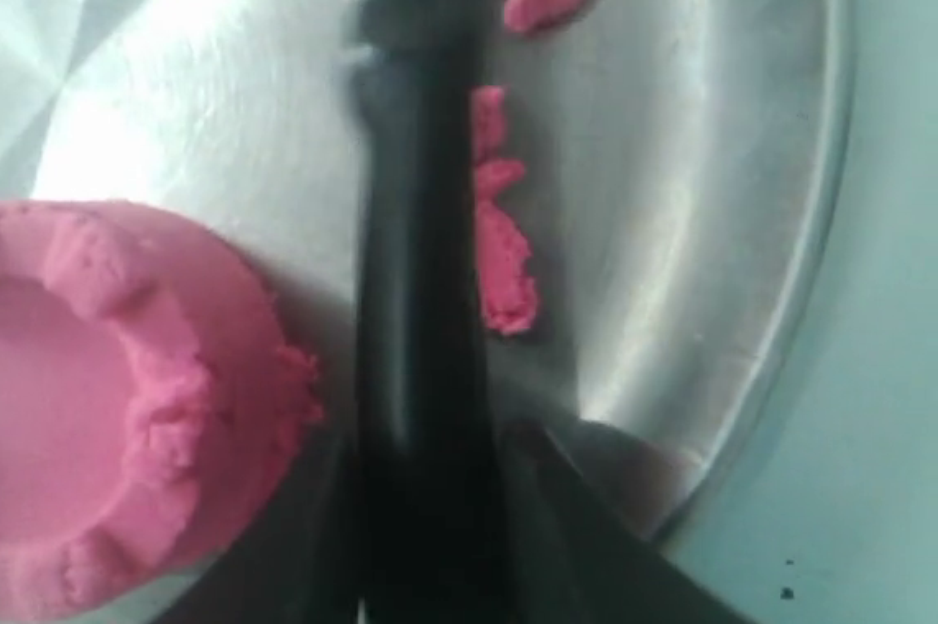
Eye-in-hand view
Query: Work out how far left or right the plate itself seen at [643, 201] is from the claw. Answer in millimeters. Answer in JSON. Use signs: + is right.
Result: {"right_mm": 38}
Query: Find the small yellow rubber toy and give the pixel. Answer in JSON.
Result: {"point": null}
